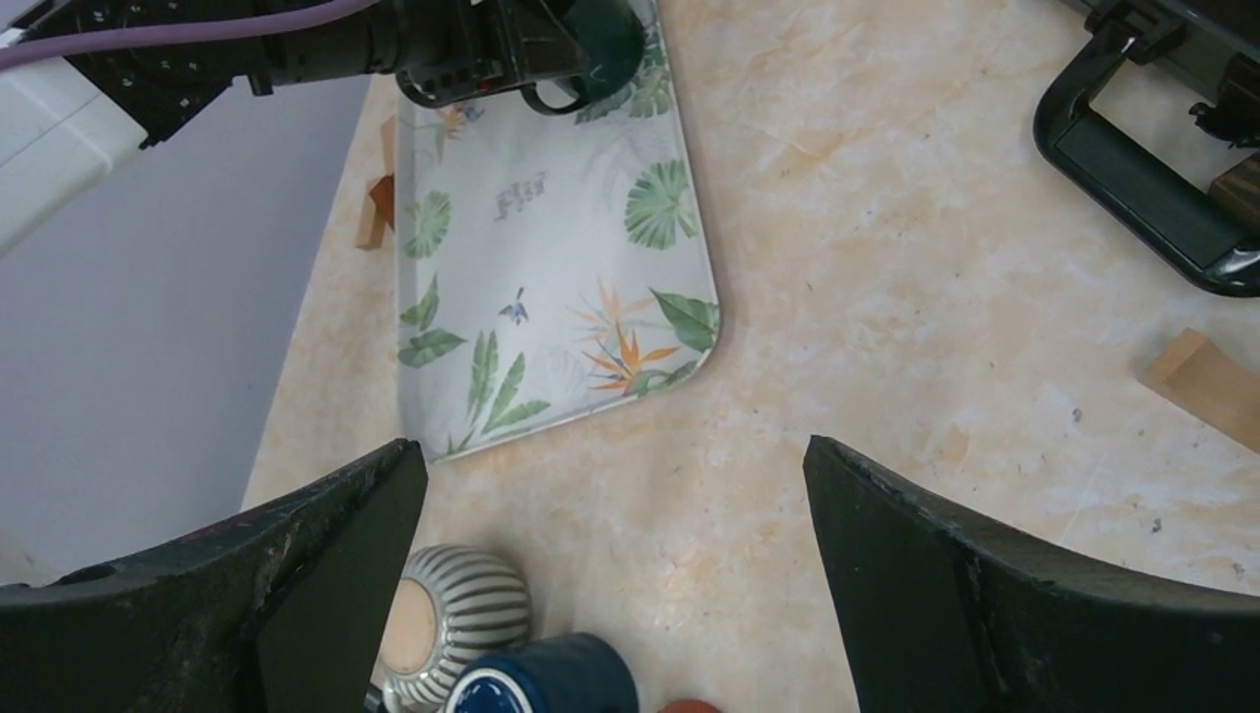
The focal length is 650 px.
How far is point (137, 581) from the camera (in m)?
0.07
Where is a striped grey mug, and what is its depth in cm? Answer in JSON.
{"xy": [461, 600], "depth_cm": 40.5}
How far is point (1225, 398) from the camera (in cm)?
27.1
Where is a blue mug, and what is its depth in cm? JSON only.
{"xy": [562, 675], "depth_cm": 36.5}
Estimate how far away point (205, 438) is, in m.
0.71
